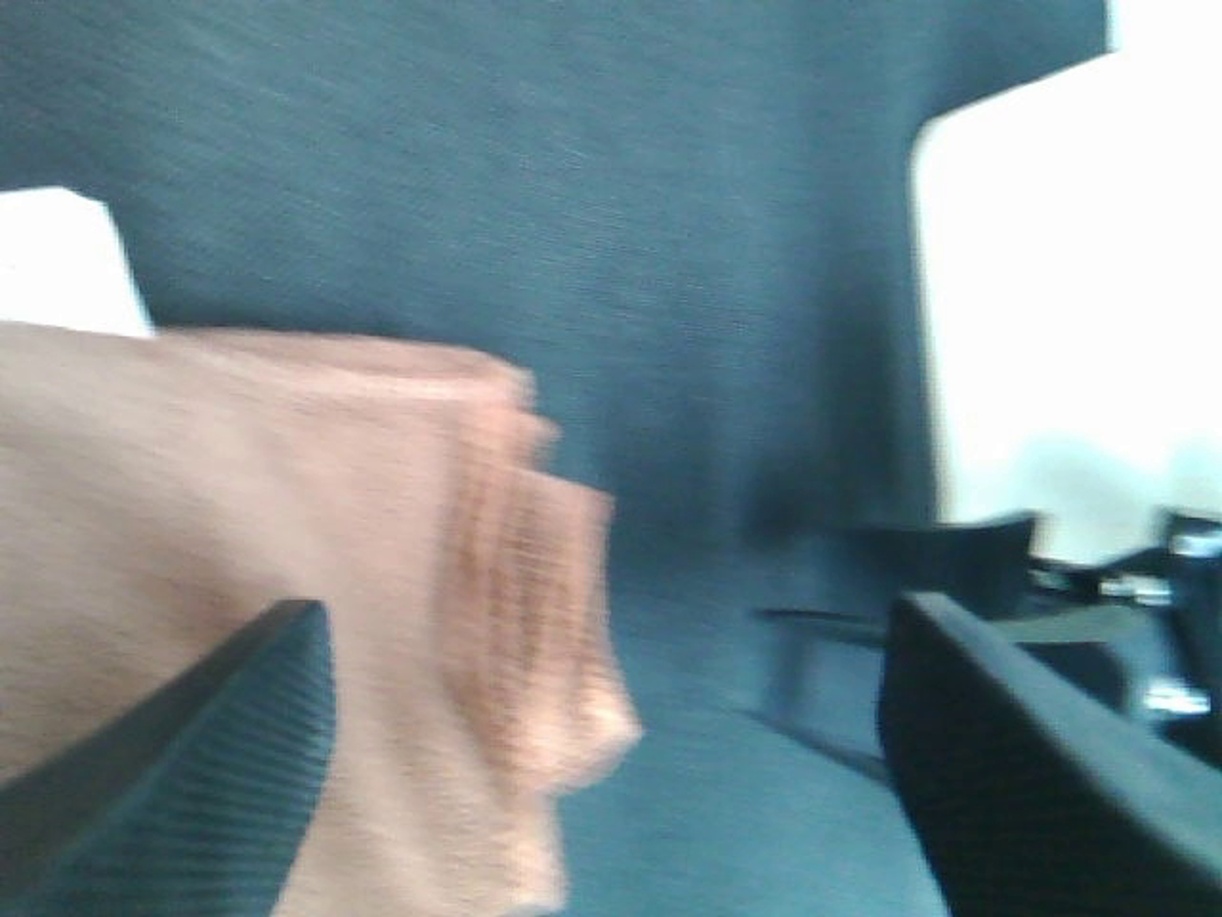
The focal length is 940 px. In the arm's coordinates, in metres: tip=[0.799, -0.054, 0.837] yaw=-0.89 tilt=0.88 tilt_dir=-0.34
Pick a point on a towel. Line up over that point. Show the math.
Towel: pixel (197, 478)
Going straight down, the gripper lands at: (252, 589)
Gap right in the image ~ -0.011 m
Gap up in the image ~ 0.022 m
Image right, in the arm's axes = (cos(yaw), sin(yaw)) = (cos(-0.89), sin(-0.89)) = (0.629, -0.777)
Image up, in the arm's axes = (-sin(yaw), cos(yaw)) = (0.777, 0.629)
Move = gap right * image right + gap up * image up = -0.011 * (0.629, -0.777) + 0.022 * (0.777, 0.629) = (0.010, 0.022) m
New position = tip + move = (0.799, -0.054) + (0.010, 0.022) = (0.809, -0.032) m
Distance to move = sqrt(0.010**2 + 0.022**2) = 0.024 m
Lined up before the move (within 0.02 m)? 0.024 >= 0.02, so no
